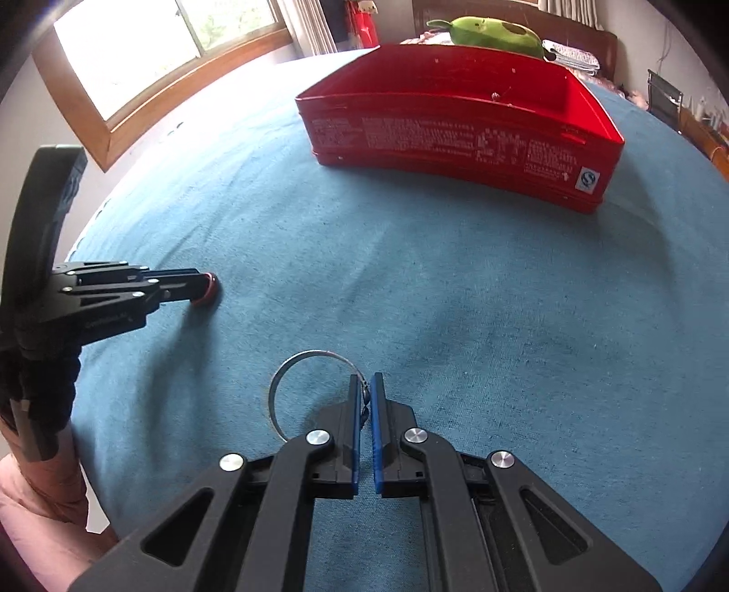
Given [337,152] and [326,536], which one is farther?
[337,152]

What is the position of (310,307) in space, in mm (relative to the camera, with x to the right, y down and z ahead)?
(-30, -2, 158)

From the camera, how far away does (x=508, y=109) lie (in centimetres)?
11.8

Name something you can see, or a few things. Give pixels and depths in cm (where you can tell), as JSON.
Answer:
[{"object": "ring", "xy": [210, 289]}, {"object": "green plush toy", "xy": [492, 32]}, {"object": "tin", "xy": [455, 132], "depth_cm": 15.0}, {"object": "pink sleeve", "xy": [27, 501]}, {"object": "thin metal bangle", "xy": [315, 352]}]

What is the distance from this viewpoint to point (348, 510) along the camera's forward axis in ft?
0.35

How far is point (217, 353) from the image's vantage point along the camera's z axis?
0.16 metres

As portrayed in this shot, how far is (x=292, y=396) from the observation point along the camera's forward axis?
0.453 ft

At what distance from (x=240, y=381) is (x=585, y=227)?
24.8cm

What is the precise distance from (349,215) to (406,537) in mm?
193

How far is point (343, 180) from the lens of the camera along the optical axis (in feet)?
0.67

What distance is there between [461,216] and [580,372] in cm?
11.9

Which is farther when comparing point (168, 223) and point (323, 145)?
point (168, 223)

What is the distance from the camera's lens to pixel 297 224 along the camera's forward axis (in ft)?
0.63

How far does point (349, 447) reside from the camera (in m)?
0.08

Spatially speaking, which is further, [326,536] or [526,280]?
[526,280]

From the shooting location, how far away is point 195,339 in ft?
0.55

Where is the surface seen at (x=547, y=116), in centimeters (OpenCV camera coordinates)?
(10.9, -11.5, 10.9)

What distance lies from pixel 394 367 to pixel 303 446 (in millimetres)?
71
